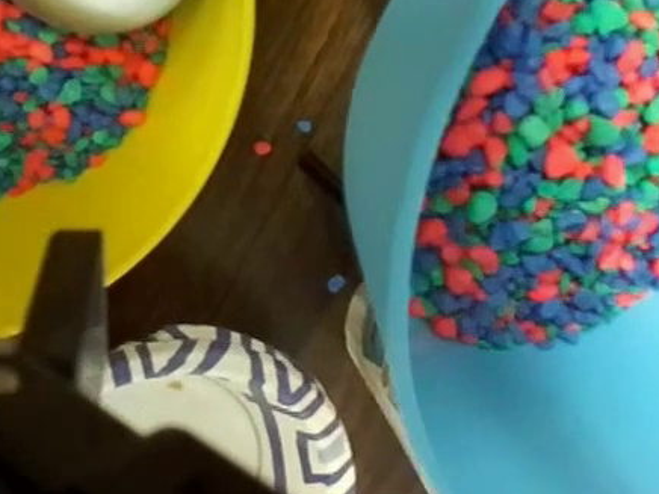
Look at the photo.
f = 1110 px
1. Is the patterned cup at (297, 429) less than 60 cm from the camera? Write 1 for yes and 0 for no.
1
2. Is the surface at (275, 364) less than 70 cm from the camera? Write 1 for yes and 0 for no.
1
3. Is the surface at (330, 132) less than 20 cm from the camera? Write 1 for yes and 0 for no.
0
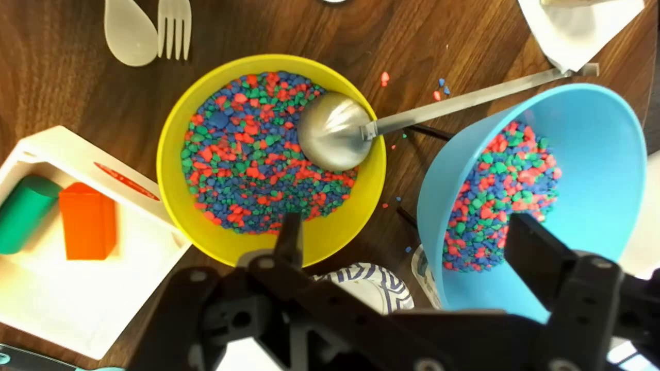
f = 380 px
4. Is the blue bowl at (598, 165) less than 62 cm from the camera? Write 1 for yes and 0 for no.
1
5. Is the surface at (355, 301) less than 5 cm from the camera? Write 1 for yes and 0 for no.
0
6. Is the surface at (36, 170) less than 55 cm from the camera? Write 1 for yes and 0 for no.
1
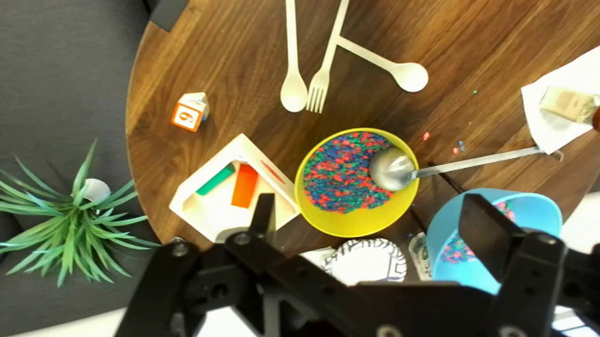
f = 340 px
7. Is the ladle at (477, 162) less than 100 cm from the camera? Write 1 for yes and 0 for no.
1
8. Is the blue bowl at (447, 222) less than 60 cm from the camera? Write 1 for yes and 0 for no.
1
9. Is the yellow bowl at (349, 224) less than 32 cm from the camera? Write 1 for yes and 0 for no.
0
